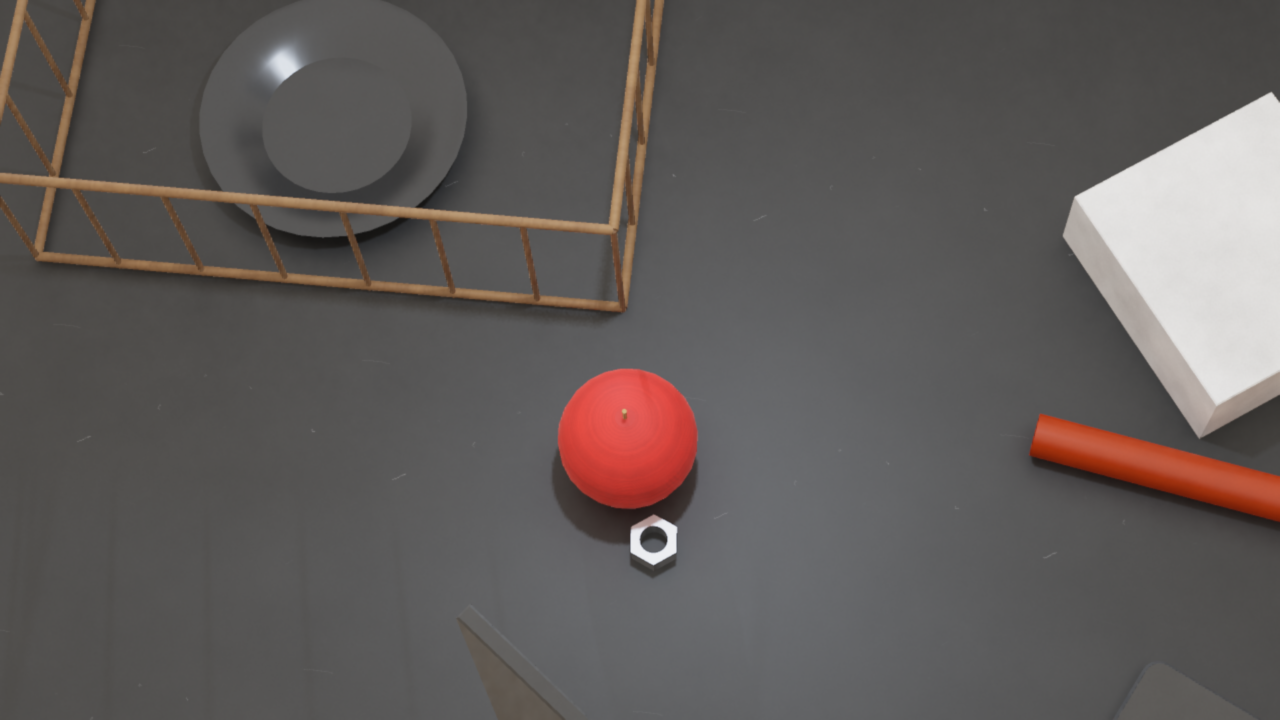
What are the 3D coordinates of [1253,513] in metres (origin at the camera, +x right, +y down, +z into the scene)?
(0.347, 0.087, 1.413)

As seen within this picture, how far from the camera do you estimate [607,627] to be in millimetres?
1418

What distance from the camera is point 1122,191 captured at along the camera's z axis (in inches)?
56.63

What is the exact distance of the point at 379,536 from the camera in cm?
144.2

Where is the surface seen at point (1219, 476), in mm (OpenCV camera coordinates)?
(327, 66, 1409)

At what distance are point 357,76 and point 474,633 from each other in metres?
0.639

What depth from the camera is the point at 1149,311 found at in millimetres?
1417

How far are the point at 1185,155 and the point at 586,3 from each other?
1.254 feet

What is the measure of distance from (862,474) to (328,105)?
1.316ft

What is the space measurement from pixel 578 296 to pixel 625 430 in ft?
0.445

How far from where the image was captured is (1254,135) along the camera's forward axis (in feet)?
4.750

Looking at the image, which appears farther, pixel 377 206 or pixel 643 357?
pixel 643 357

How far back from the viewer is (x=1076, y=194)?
150.2 cm

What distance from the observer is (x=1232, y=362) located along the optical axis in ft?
4.590

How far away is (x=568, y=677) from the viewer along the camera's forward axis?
140.9cm

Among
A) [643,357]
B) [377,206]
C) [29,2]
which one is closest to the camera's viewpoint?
[377,206]
